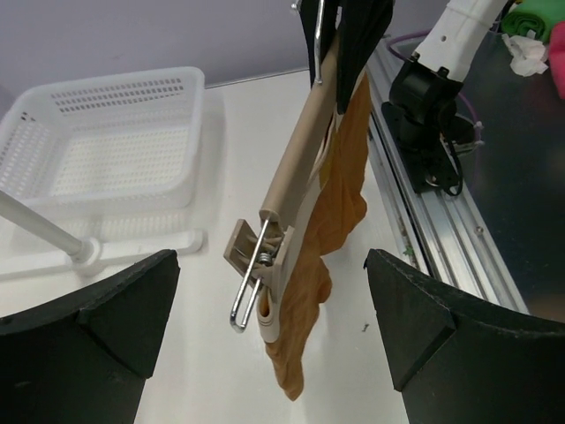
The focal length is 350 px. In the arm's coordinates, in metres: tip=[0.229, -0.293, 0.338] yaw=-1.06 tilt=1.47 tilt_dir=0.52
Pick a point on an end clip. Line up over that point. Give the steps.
End clip: pixel (252, 263)
Going straight down, the gripper lands at: (278, 270)
Gap right in the image ≈ -0.011 m
Gap up in the image ≈ 0.001 m
Image right, in the arm's axes = (cos(yaw), sin(yaw)) = (cos(-1.06), sin(-1.06)) = (0.489, -0.872)
Image up, in the arm's axes = (-sin(yaw), cos(yaw)) = (0.872, 0.489)
Move = gap right · image right + gap up · image up = -0.011 · (0.489, -0.872) + 0.001 · (0.872, 0.489) = (-0.005, 0.010) m
Goal = tip + move = (0.229, -0.293) + (-0.005, 0.010) = (0.224, -0.283) m
Length of the move = √((-0.005)² + 0.010²) = 0.011 m
Lined up to begin with (within 0.02 m)? 0.011 < 0.02, so yes
